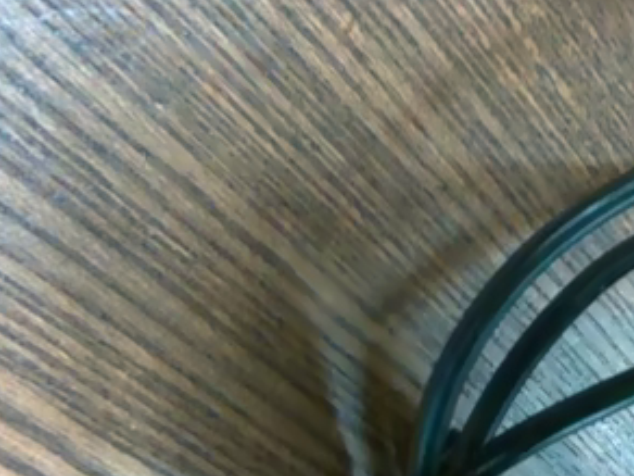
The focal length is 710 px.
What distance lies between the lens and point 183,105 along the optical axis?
0.245 feet

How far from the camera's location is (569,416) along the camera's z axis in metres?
0.089

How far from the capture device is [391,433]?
0.296 feet

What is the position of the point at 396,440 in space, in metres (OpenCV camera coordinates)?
(0.011, 0.027, 0.091)

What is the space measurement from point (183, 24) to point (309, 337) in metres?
0.037

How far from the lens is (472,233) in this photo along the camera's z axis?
0.083 meters

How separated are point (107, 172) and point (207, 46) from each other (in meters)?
0.016

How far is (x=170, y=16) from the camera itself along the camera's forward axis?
0.236 ft

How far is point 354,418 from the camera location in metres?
0.089

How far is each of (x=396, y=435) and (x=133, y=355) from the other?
3.4 cm

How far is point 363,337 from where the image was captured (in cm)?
8.5

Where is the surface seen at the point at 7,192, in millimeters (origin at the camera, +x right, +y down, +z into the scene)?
(-30, -4, 75)

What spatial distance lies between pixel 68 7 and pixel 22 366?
0.038 meters

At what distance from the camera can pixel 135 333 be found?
3.21 inches

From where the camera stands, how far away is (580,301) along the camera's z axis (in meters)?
0.086

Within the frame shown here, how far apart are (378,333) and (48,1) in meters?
0.048

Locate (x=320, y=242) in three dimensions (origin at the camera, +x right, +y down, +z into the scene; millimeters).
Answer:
(1, 1, 81)
